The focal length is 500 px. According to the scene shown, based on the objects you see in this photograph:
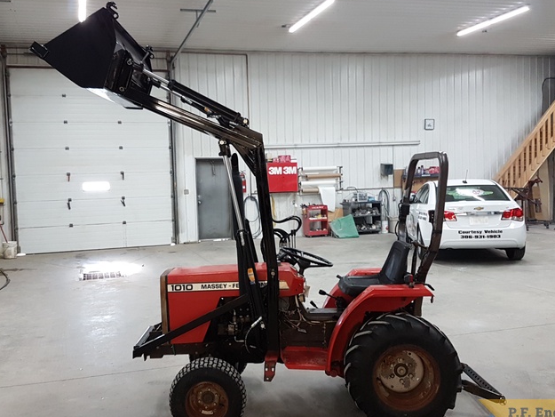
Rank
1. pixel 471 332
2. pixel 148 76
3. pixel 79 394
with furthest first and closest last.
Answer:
1. pixel 471 332
2. pixel 79 394
3. pixel 148 76

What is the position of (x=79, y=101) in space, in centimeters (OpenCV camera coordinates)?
(-498, -268, 1235)

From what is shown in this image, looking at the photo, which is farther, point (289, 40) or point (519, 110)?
point (519, 110)

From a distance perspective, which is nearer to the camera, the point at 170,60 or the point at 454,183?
the point at 454,183

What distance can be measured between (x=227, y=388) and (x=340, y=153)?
1191 cm

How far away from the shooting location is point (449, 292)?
6.85 metres

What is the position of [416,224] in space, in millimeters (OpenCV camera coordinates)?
(2669, 307, 9678)

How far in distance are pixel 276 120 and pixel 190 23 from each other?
372cm

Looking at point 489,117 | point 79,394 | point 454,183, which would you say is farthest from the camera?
point 489,117

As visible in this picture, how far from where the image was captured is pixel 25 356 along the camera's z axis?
15.2 ft

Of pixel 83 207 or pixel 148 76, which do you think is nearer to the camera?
pixel 148 76

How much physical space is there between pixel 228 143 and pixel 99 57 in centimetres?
89

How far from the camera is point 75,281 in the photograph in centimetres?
831

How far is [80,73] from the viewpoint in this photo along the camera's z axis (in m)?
2.84

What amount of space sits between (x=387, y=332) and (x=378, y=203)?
1132 cm

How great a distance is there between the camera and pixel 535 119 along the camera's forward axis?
634 inches

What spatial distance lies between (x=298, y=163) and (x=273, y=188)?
1.12 metres

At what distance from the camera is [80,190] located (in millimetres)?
12407

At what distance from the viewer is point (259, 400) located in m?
3.63

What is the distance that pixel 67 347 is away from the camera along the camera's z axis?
4892 millimetres

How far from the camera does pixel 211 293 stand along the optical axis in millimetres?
3339

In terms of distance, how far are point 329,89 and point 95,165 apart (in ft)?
22.2

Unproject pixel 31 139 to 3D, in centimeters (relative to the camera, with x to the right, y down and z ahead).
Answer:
(-605, -170, 1204)
